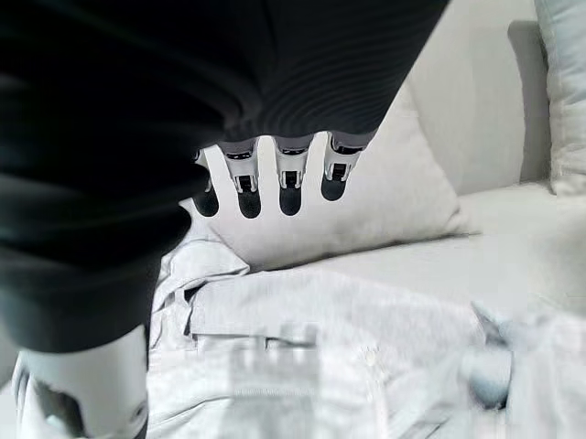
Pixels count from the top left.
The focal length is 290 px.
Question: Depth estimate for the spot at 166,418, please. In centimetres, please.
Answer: Roughly 26.2cm.

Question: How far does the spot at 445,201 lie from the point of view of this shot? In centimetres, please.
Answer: 39.6cm from the camera.

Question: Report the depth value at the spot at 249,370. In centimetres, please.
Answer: It's about 28.2cm away.

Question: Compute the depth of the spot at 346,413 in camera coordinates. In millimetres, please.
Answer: 241mm from the camera.

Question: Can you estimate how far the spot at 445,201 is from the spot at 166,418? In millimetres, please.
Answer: It comes to 413mm.

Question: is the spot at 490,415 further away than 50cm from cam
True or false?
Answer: False.

